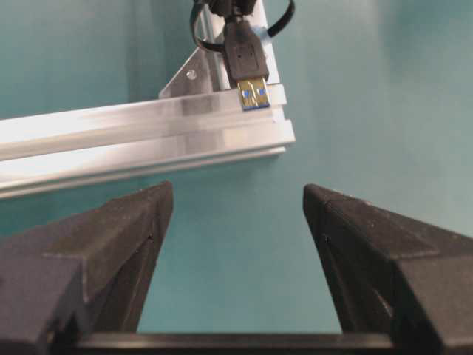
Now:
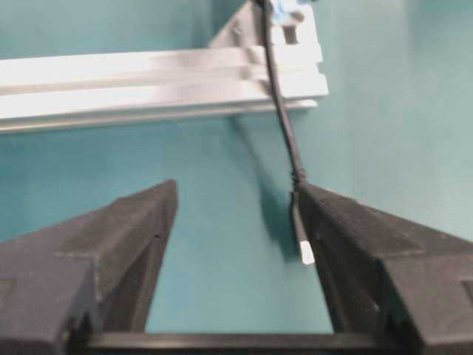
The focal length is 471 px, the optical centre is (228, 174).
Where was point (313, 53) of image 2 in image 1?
[276, 96]
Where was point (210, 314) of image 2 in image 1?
out of view
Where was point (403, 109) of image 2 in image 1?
[381, 144]
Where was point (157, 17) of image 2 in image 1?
[103, 63]
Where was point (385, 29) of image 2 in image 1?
[356, 58]
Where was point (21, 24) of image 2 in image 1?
out of view
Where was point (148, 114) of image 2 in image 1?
[97, 175]
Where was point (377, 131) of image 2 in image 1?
[353, 171]
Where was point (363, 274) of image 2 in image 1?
on the gripper
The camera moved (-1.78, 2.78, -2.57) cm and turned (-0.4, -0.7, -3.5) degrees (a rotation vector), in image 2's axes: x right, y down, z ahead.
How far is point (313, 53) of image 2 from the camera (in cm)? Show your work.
In image 1: (276, 96)
Lens distortion: small
Without the rotation = (276, 96) rotated by (0.4, 0.7, 3.5) degrees = (287, 96)
Parallax in y = 96 - 53 = 43 px
Pixels from centre = 96 - 174 = -78 px
Depth = (focal length * move down - pixels from centre * move ahead) / parallax = (471 * 2.78 - (-78) * (-2.57)) / 43 = (1309.38 - 200.46) / 43 = 1108.92 / 43 = 25.8 cm
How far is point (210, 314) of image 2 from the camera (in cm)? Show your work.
In image 1: out of view, so can't triangulate
Estimated depth: about 25.6 cm
